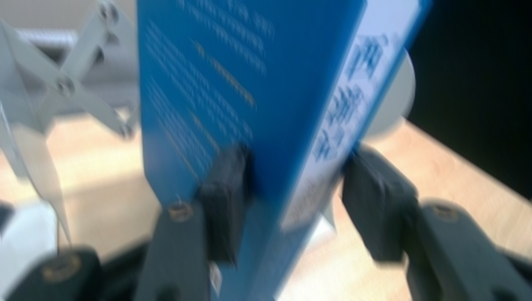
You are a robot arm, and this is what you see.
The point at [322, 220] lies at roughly 264 millimetres from the camera.
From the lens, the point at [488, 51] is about 830 millimetres away.
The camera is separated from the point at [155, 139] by 208 millimetres.
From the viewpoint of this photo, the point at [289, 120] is 74 millimetres away.
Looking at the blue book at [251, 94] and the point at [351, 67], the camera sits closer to the point at [351, 67].
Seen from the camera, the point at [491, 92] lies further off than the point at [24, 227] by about 621 millimetres.
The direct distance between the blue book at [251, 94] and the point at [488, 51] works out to 1053 millimetres.
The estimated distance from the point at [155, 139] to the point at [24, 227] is 117 millimetres.
